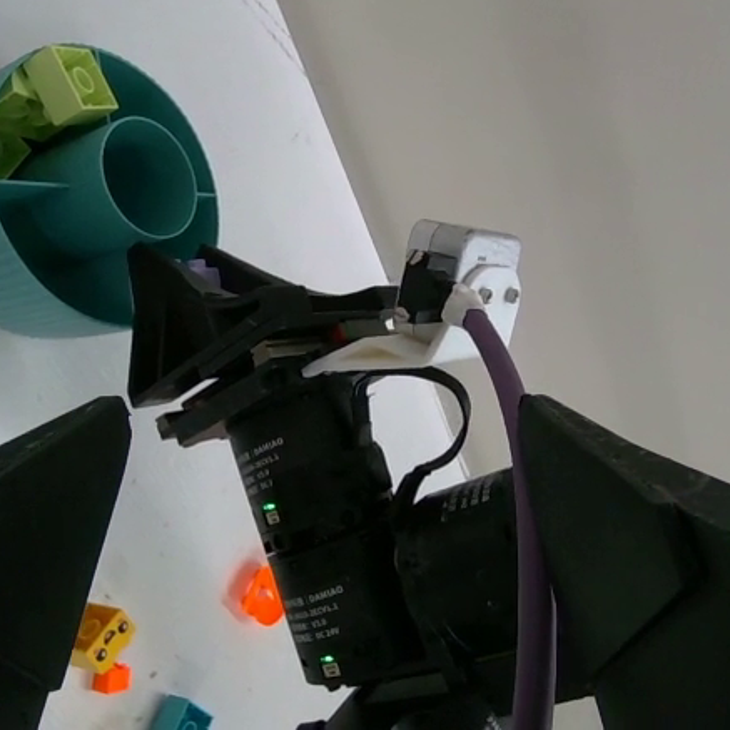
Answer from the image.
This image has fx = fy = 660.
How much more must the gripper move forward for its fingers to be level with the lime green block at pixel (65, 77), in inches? ~8.0 in
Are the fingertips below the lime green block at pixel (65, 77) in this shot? yes
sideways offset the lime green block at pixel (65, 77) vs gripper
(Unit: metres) left: 0.123 m
